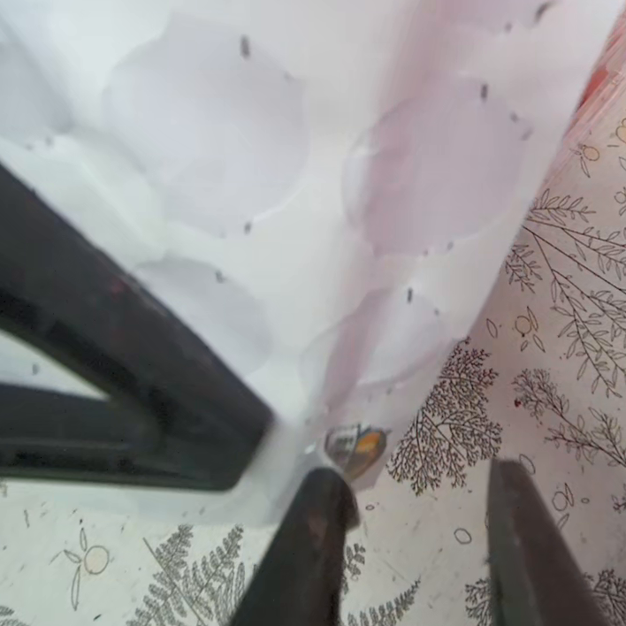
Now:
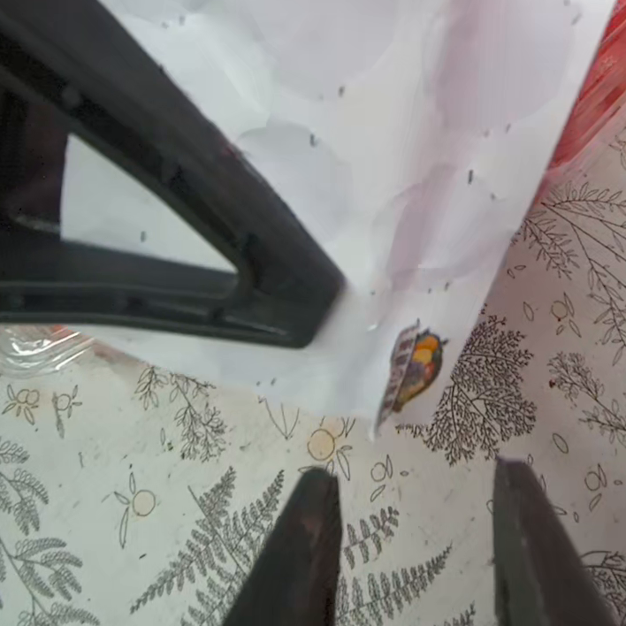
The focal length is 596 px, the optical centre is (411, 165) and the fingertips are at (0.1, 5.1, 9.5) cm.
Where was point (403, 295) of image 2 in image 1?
[342, 410]
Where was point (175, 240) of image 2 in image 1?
[72, 379]
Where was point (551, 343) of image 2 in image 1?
[515, 360]
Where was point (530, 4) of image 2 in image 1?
[471, 122]
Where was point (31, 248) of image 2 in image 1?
out of view
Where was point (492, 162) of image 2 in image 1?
[433, 279]
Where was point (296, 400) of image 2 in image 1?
[231, 519]
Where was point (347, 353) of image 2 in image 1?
[281, 476]
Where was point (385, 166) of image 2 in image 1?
[307, 302]
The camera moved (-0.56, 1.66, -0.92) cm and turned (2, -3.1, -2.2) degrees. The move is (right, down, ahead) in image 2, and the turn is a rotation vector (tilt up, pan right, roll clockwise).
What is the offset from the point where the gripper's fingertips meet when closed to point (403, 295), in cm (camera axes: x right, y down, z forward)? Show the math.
Match in image 1: (342, 410)
Lens distortion: small
With the camera's turn undone = (342, 410) rotated by (-2, 3.1, 2.2) degrees = (364, 431)
Shift in y = 431 - 295 = 136 px
Pixels from centre = 431 - 165 = 266 px
Depth = (focal length * move down - pixels from centre * move ahead) / shift = (596 * 1.66 - 266 * (-0.92)) / 136 = (989.36 - (-244.72)) / 136 = 1234.08 / 136 = 9.1 cm
Right of the camera ≈ -0.1 cm
Down from the camera ≈ 1.8 cm
Offset = (right, down, depth) - fingertips = (-0.1, 1.8, 9.1) - (0.1, 5.1, 9.5) = (-0.2, -3.3, -0.4) cm
Between the fingers? no
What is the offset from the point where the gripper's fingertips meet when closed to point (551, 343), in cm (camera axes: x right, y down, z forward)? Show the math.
Match in image 1: (515, 360)
Lens distortion: small
With the camera's turn undone = (515, 360) rotated by (-2, 3.1, 2.2) degrees = (542, 390)
Shift in y = 390 - 343 = 47 px
Pixels from centre = 390 - 165 = 225 px
Depth = (focal length * move down - pixels from centre * move ahead) / shift = (596 * 1.66 - 225 * (-0.92)) / 47 = (989.36 - (-207)) / 47 = 1196.36 / 47 = 25.5 cm
Right of the camera ≈ 6.0 cm
Down from the camera ≈ 7.1 cm
Offset = (right, down, depth) - fingertips = (6.0, 7.1, 25.5) - (0.1, 5.1, 9.5) = (5.9, 2.0, 16.0) cm
Between the fingers? no
